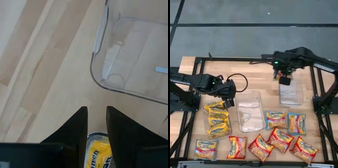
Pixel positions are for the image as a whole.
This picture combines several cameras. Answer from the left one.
The TCP, moving up or down in the tool frame to center on the yellow packet at pixel (98, 150), needs to go 9.7 centimeters down.
I need to move sideways to line up with the yellow packet at pixel (98, 150), and the move is 1.1 centimeters right.
For the fingertips to be even with the yellow packet at pixel (98, 150), the arm must advance 6.5 centimeters.
